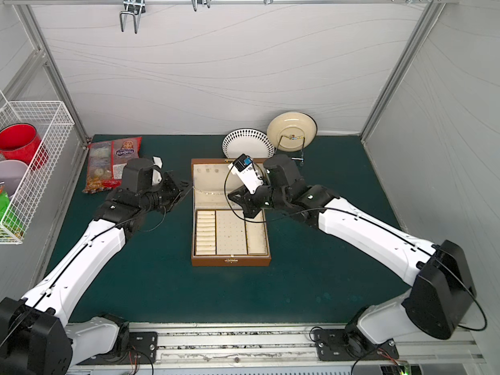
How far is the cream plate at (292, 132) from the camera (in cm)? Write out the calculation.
Edges: (266, 132), (317, 132)
Actual size ≈ 18.1 cm
Apparent size = 317 - 266 = 51 px
Focal length ≈ 300 px
Distance = focal length × actual size / apparent size = 300 × 18.1 / 51 = 106.5 cm
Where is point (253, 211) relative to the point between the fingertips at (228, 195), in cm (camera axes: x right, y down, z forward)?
5.5, 2.8, -8.8
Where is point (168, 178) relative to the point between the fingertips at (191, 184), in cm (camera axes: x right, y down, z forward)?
-4.8, -2.2, -9.4
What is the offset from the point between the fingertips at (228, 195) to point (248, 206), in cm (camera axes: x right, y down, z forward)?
4.3, 1.3, -9.9
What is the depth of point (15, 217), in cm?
57.5
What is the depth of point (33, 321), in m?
0.438
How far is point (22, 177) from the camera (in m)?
0.602
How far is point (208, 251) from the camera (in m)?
0.858
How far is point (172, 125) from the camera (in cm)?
122.7
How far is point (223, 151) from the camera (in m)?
1.143
